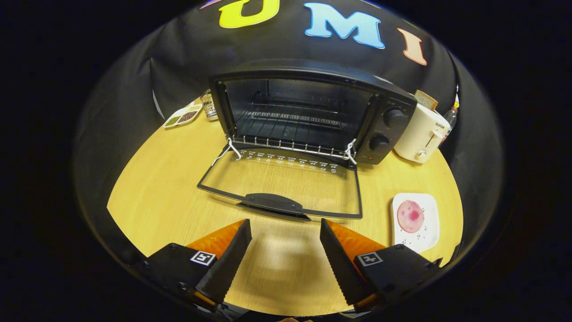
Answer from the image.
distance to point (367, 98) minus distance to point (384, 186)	-66 millimetres
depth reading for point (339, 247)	84 millimetres
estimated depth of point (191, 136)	332 millimetres
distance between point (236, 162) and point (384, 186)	303 millimetres
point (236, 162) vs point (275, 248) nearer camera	point (275, 248)
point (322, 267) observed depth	142 millimetres
